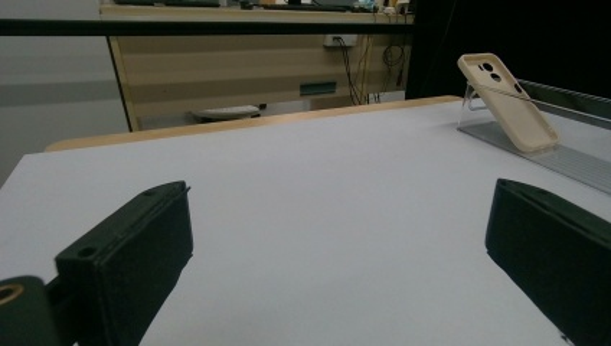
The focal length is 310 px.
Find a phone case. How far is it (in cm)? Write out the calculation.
Location: (529, 130)
Endpoints: (473, 55), (543, 148)
Apparent span = sqrt((543 - 473)**2 + (148 - 55)**2) = 116 px
Physical span ~ 16.9 cm
Distance = focal length * physical span / apparent span = 310 * 16.9 / 116 = 45.2 cm
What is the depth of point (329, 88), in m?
1.680
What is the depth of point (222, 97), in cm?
146.0
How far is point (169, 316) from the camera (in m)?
0.182
